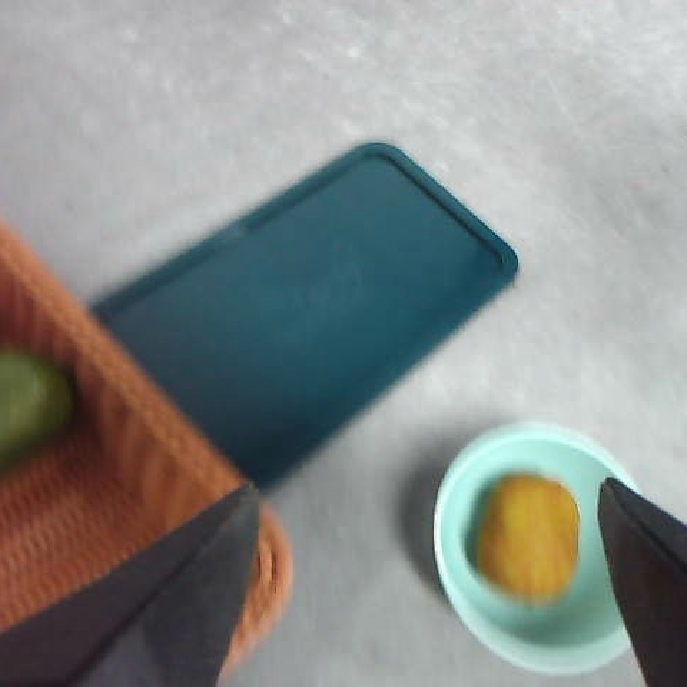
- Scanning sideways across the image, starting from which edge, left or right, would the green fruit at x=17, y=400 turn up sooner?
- Left
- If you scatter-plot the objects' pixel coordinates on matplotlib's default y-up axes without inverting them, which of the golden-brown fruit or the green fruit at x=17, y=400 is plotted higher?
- The golden-brown fruit
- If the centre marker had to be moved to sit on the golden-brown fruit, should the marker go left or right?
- Right
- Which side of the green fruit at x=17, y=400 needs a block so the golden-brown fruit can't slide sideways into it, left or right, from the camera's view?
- Right
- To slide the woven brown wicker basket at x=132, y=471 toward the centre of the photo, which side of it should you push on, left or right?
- Left
